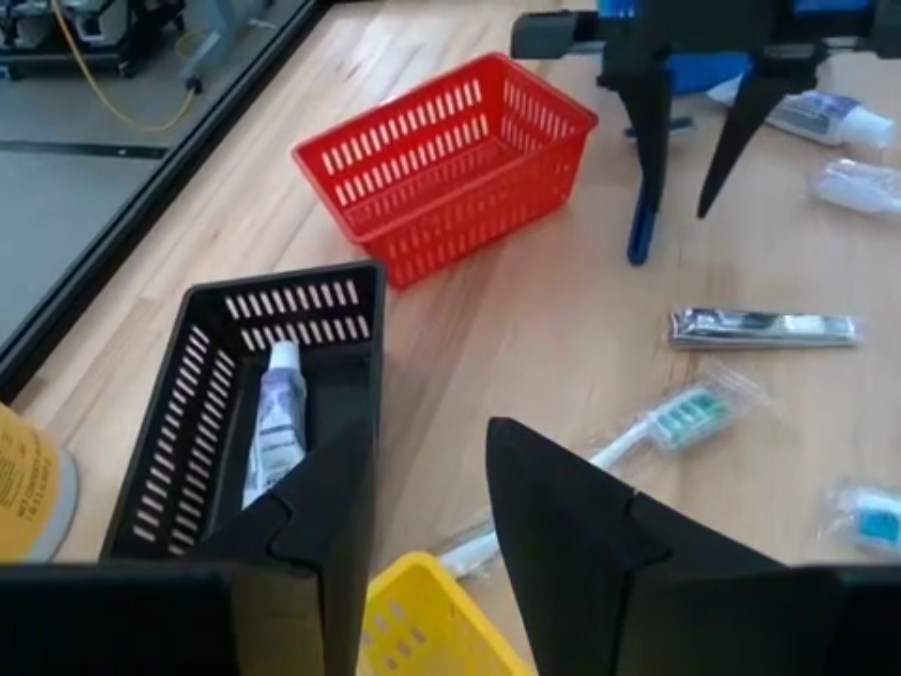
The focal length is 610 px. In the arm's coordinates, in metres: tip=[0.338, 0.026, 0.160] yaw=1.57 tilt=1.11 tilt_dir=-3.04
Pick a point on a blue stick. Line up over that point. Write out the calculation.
Blue stick: at (641, 224)
Where the gripper would land: (488, 637)
Gap right in the picture ~ 0.108 m
Gap up in the picture ~ 0.212 m
Picture right, in the arm's axes = (cos(yaw), sin(yaw)) = (cos(1.57), sin(1.57)) = (0.001, 1.000)
Picture up, in the arm's axes = (-sin(yaw), cos(yaw)) = (-1.000, 0.001)
Move = gap right * picture right + gap up * picture up = 0.108 * (0.001, 1.000) + 0.212 * (-1.000, 0.001) = (-0.212, 0.108) m
Goal = tip + move = (0.338, 0.026) + (-0.212, 0.108) = (0.126, 0.134) m
Length of the move = sqrt((-0.212)**2 + 0.108**2) = 0.238 m
Lined up already (within 0.02 m)? 0.238 >= 0.02, so no
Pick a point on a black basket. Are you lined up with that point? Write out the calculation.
Black basket: at (243, 406)
Where the gripper would land: (488, 637)
Gap right in the picture ~ -0.122 m
Gap up in the picture ~ 0.144 m
Picture right, in the arm's axes = (cos(yaw), sin(yaw)) = (cos(1.57), sin(1.57)) = (0.001, 1.000)
Picture up, in the arm's axes = (-sin(yaw), cos(yaw)) = (-1.000, 0.001)
Move = gap right * picture right + gap up * picture up = -0.122 * (0.001, 1.000) + 0.144 * (-1.000, 0.001) = (-0.144, -0.122) m
Goal = tip + move = (0.338, 0.026) + (-0.144, -0.122) = (0.194, -0.096) m
Length of the move = sqrt((-0.144)**2 + (-0.122)**2) = 0.189 m
Lined up (within 0.02 m)? 0.189 >= 0.02, so no
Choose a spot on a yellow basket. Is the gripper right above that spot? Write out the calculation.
Yellow basket: at (419, 620)
Where the gripper would land: (488, 637)
Gap right in the picture ~ -0.024 m
Gap up in the picture ~ 0.014 m
Picture right, in the arm's axes = (cos(yaw), sin(yaw)) = (cos(1.57), sin(1.57)) = (0.001, 1.000)
Picture up, in the arm's axes = (-sin(yaw), cos(yaw)) = (-1.000, 0.001)
Move = gap right * picture right + gap up * picture up = -0.024 * (0.001, 1.000) + 0.014 * (-1.000, 0.001) = (-0.014, -0.024) m
Goal = tip + move = (0.338, 0.026) + (-0.014, -0.024) = (0.324, 0.002) m
Length of the move = sqrt((-0.014)**2 + (-0.024)**2) = 0.028 m
Lined up (within 0.02 m)? 0.028 >= 0.02, so no
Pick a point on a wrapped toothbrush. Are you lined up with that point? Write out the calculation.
Wrapped toothbrush: at (656, 423)
Where the gripper would land: (488, 637)
Gap right in the picture ~ 0.081 m
Gap up in the picture ~ 0.092 m
Picture right, in the arm's axes = (cos(yaw), sin(yaw)) = (cos(1.57), sin(1.57)) = (0.001, 1.000)
Picture up, in the arm's axes = (-sin(yaw), cos(yaw)) = (-1.000, 0.001)
Move = gap right * picture right + gap up * picture up = 0.081 * (0.001, 1.000) + 0.092 * (-1.000, 0.001) = (-0.092, 0.081) m
Goal = tip + move = (0.338, 0.026) + (-0.092, 0.081) = (0.246, 0.107) m
Length of the move = sqrt((-0.092)**2 + 0.081**2) = 0.123 m
Lined up (within 0.02 m)? 0.123 >= 0.02, so no
